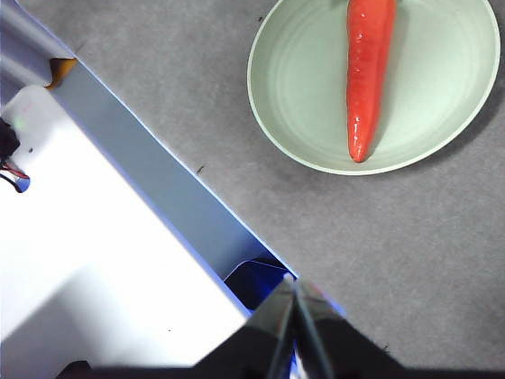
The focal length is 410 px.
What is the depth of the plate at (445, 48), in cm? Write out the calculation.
Physical size ~ 18.9 cm
Opposite edges: (248, 84), (491, 84)
Size in pixels = 491 - 248 = 243 px
Distance from the camera = focal length * physical size / size in pixels = 410 * 18.9 / 243 = 31.9 cm
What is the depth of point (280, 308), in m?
0.107
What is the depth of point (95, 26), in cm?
44.4
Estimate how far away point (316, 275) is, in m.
0.317
